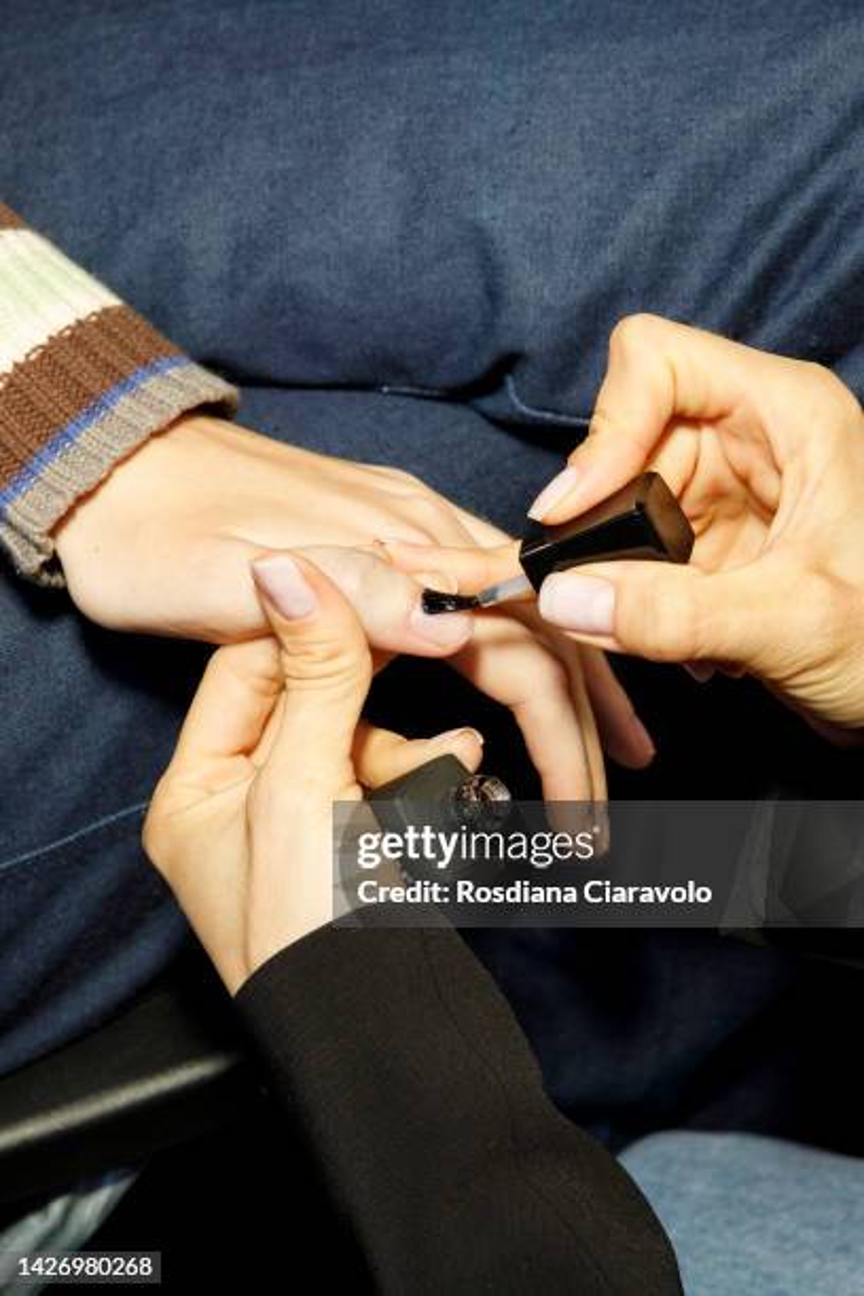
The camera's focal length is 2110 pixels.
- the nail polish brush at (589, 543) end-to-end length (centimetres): 6.7
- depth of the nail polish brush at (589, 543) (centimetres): 51.8
